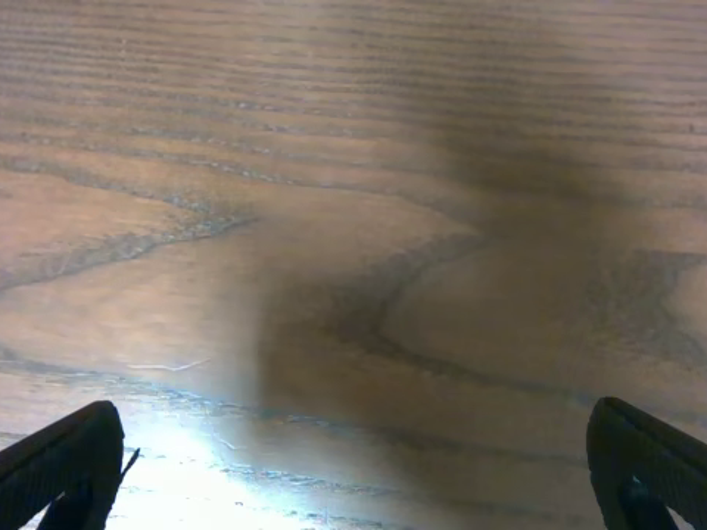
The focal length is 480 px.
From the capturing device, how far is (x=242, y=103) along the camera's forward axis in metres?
0.175

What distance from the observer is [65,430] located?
0.264 feet

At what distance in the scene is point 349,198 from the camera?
16.9 centimetres

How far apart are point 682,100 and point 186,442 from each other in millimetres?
216

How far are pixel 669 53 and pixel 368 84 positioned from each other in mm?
117

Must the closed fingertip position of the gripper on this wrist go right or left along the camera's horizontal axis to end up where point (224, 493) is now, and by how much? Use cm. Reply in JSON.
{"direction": "left", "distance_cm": 3.9}

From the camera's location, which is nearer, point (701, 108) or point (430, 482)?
point (430, 482)

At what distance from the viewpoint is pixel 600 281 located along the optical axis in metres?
0.165

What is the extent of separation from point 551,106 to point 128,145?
15.6 centimetres

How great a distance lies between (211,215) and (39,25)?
0.103 metres

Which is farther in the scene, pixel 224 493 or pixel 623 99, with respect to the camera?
pixel 623 99

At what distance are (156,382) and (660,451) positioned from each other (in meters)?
0.139

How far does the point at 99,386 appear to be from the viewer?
15.5 centimetres

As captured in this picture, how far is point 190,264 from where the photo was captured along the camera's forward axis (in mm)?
163

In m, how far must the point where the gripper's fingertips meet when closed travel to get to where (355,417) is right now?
0.062

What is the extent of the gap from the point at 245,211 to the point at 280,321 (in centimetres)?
4.1

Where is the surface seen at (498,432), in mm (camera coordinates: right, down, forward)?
(47, 54, 155)

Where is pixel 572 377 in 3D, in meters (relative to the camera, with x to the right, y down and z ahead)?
(0.072, 0.037, 0.159)

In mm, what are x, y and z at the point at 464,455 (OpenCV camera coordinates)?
(36, 61, 153)

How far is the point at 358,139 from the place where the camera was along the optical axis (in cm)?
17.3

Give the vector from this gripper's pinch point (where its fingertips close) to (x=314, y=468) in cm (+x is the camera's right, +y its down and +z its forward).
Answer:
(-1.1, 3.1, 5.7)

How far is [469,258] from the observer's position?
0.166 metres

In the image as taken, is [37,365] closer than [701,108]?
Yes

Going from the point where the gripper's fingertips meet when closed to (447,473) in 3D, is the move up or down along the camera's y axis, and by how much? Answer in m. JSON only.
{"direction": "down", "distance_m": 0.032}

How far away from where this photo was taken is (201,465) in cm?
15.1
